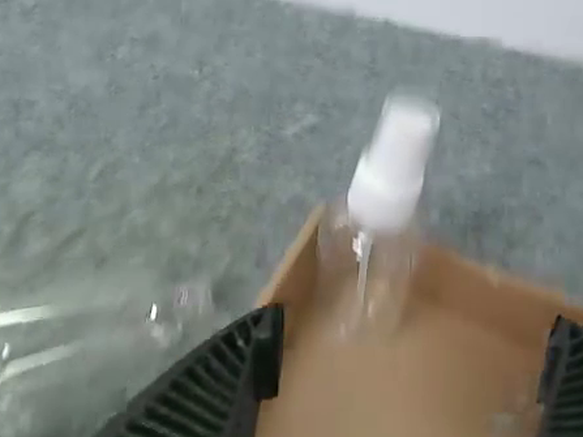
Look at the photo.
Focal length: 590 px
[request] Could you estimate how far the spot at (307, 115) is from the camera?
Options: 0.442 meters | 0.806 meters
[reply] 0.442 meters
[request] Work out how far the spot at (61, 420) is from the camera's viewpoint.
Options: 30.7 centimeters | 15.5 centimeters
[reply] 30.7 centimeters
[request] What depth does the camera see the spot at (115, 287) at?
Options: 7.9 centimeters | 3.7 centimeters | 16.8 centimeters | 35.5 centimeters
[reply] 35.5 centimeters
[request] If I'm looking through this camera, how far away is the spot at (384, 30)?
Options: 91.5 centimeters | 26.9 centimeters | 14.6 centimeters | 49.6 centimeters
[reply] 49.6 centimeters
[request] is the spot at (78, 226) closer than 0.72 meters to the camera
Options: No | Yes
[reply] Yes
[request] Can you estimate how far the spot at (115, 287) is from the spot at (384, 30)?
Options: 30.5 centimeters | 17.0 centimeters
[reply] 30.5 centimeters
